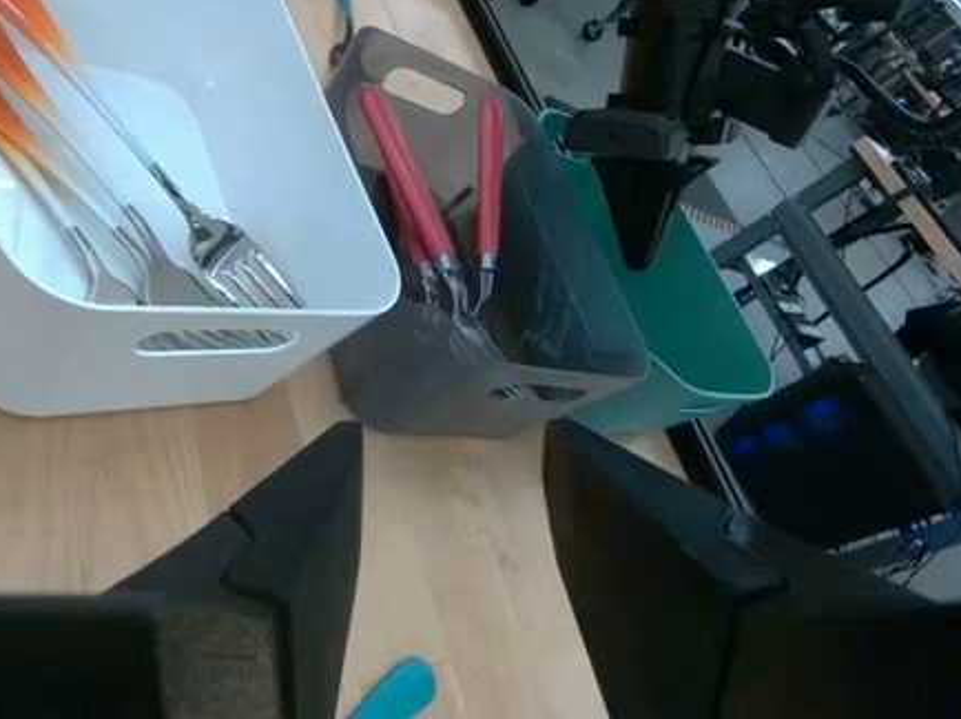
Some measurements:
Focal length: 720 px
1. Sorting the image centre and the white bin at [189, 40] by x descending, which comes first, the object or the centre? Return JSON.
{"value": "the centre"}
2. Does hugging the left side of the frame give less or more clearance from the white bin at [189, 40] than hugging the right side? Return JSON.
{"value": "less"}
